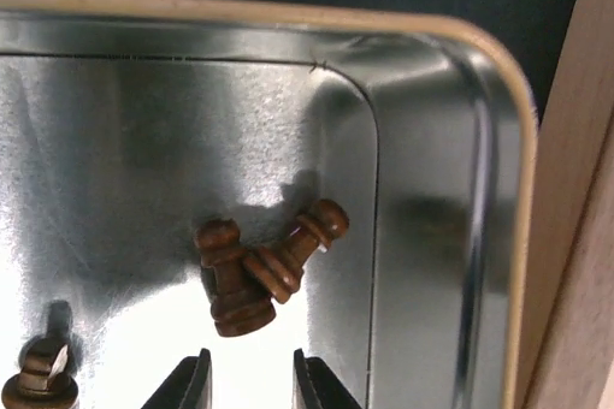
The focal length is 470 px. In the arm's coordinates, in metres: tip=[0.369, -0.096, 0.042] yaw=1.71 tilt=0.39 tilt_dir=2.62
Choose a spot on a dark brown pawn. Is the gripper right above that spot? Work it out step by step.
Dark brown pawn: pixel (277, 264)
Where the gripper would land: (236, 346)
Offset right in the picture ~ 0.010 m
Offset up in the picture ~ 0.020 m
Picture right, in the arm's axes = (cos(yaw), sin(yaw)) = (cos(1.71), sin(1.71)) = (-0.139, 0.990)
Picture up, in the arm's axes = (-sin(yaw), cos(yaw)) = (-0.990, -0.139)
Move = offset right * picture right + offset up * picture up = 0.010 * (-0.139, 0.990) + 0.020 * (-0.990, -0.139) = (-0.021, 0.007) m
New position = tip + move = (0.369, -0.096) + (-0.021, 0.007) = (0.348, -0.089) m
Distance to move = sqrt((-0.021)**2 + 0.007**2) = 0.022 m
Lined up (within 0.02 m)? 0.022 >= 0.02, so no
